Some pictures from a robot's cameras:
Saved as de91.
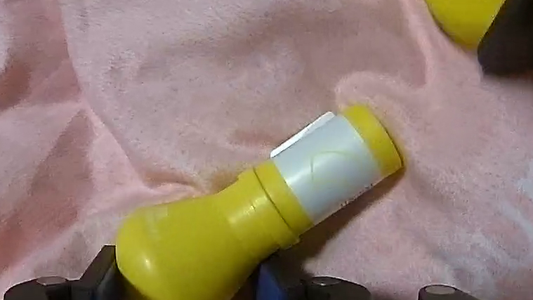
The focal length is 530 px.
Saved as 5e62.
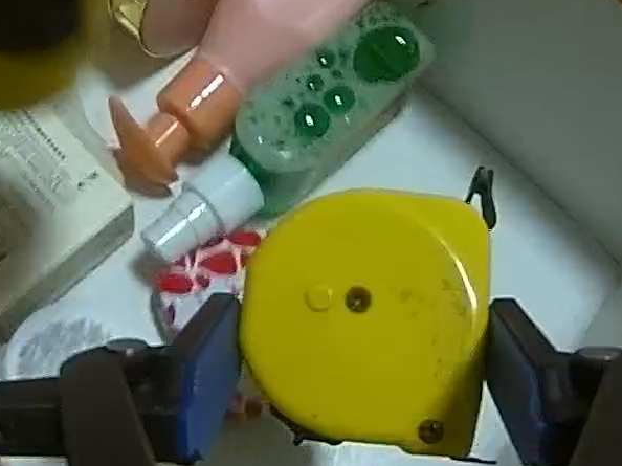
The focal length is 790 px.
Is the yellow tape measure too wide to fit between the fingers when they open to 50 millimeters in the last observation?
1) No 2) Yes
1

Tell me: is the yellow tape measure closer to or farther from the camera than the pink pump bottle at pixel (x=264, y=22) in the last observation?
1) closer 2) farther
1

